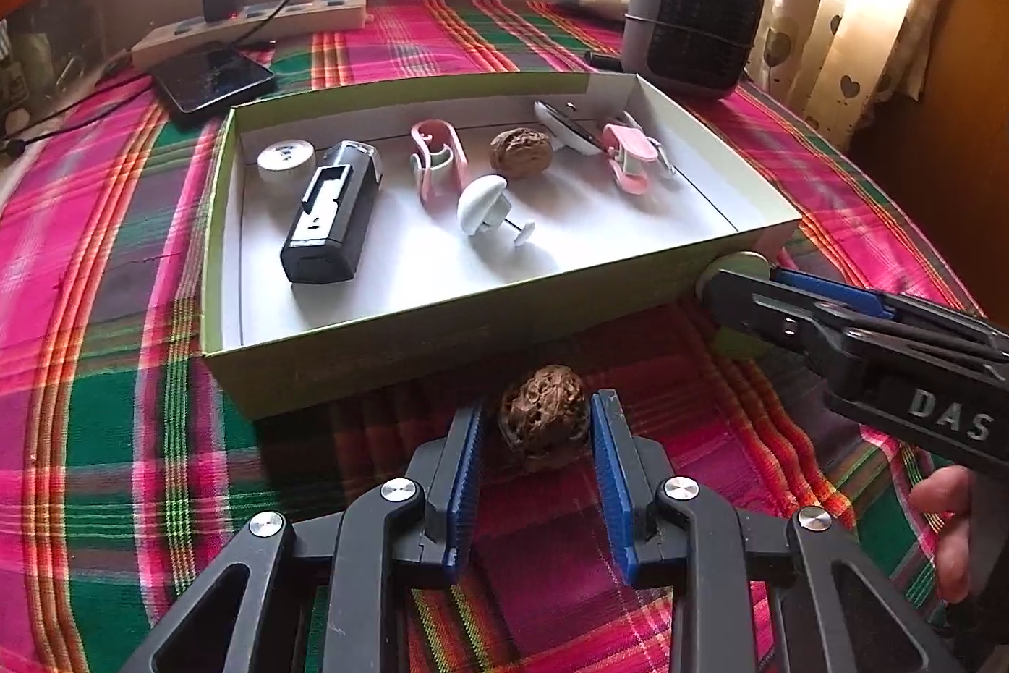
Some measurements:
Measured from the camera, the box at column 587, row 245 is 0.193 metres away.
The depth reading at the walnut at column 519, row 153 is 0.197 metres.
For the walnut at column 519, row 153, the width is 0.029 metres.
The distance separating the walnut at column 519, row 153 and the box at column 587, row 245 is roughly 0.052 metres.
